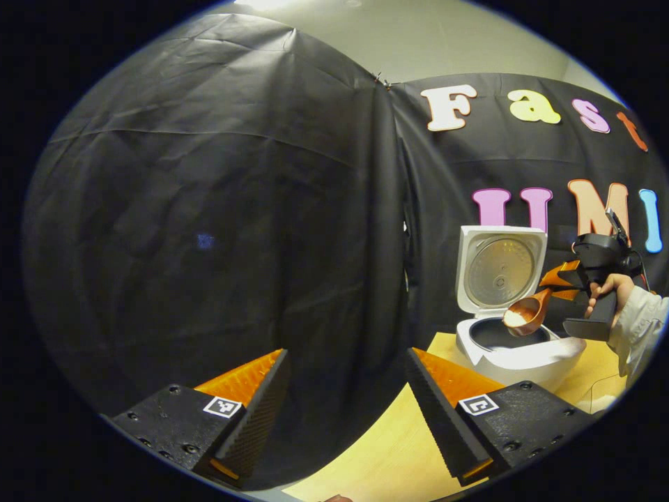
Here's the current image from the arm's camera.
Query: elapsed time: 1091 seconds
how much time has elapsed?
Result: 1091 seconds have elapsed.
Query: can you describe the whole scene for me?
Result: it's a round wide-angle view of a light yellowish tabletop in front of black sheeting with colourful letters on it. an open white appliance that looks like a rice cooker sits on the right, and someone's hand is working a black and orange gripper that holds a copper-coloured cup or scoop over it. two more gripper jaws with small square markers stick up from the bottom of the frame.
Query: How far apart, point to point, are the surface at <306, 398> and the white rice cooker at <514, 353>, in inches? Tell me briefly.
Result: About 20.8 inches, straight-line.
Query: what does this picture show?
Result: a fisheye view past two black and orange gripper jaws, with a hand on the right using a similar gripper to hold a copper-coloured cup or scoop over an open white appliance.
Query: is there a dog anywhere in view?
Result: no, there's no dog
